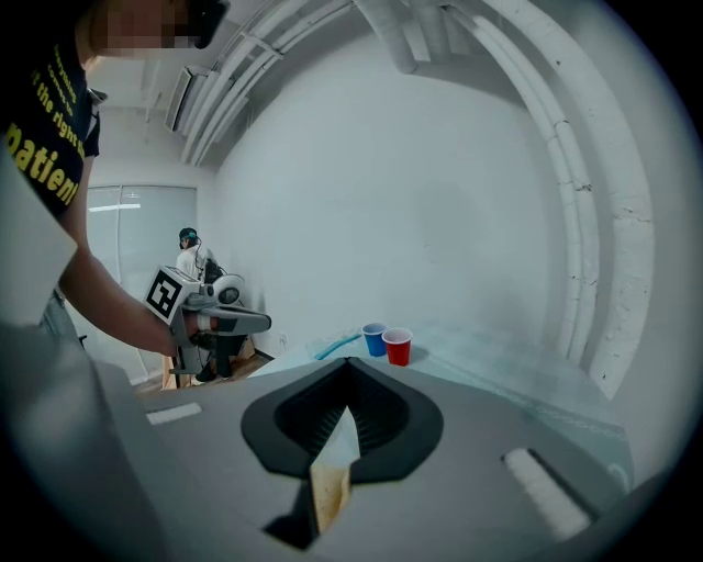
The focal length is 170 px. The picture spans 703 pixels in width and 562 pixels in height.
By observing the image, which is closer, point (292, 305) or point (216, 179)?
point (292, 305)

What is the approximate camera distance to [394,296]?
0.797 metres

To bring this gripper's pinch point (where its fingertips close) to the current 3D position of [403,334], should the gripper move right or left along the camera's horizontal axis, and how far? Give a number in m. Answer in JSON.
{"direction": "right", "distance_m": 0.137}

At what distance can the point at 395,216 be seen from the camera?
0.735 metres

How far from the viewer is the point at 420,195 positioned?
2.166ft

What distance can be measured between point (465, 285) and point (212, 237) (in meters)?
2.847

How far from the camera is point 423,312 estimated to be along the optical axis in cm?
73.3

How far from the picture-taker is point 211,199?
6.185 ft

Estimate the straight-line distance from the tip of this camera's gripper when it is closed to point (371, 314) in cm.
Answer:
79.7

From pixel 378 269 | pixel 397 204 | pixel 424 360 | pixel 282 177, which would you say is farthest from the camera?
pixel 282 177

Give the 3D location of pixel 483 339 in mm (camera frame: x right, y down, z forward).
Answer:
(376, 179, 383)

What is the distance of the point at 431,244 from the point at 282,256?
1.015 m

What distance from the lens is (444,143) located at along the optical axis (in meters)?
0.553

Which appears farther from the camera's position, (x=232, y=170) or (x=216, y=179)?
(x=216, y=179)

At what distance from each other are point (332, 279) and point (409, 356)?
2.270ft

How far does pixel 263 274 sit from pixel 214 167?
86.74 inches

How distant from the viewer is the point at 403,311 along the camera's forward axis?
2.569ft

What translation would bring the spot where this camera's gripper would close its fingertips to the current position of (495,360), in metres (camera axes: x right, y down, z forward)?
(0.342, 0.142, 0.183)

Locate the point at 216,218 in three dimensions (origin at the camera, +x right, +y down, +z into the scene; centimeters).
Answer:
(-194.1, -83.7, 192.6)

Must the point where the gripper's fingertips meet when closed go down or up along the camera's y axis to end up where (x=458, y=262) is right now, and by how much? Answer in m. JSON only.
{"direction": "up", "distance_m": 0.112}

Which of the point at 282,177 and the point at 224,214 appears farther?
the point at 224,214

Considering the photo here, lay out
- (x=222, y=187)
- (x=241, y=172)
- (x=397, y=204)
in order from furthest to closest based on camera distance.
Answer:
(x=222, y=187) > (x=241, y=172) > (x=397, y=204)

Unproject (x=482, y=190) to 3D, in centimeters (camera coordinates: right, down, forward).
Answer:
(52.9, -35.1, 52.2)

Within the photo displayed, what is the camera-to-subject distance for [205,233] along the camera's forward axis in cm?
184.6

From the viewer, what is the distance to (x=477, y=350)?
1.142ft

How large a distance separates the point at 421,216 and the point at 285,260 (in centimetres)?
97.1

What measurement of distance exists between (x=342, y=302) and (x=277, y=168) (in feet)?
3.759
